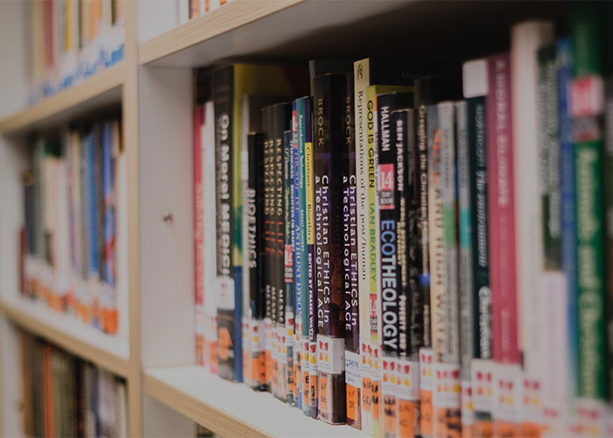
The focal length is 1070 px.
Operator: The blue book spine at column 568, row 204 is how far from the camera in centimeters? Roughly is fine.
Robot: 59 cm
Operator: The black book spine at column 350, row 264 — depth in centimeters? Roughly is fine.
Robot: 77 cm
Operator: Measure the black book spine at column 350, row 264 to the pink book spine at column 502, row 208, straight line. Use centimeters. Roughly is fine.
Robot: 17 cm
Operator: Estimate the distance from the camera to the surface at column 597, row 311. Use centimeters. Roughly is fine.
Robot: 58 cm
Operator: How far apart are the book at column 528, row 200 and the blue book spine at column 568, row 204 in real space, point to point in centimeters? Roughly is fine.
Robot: 3 cm
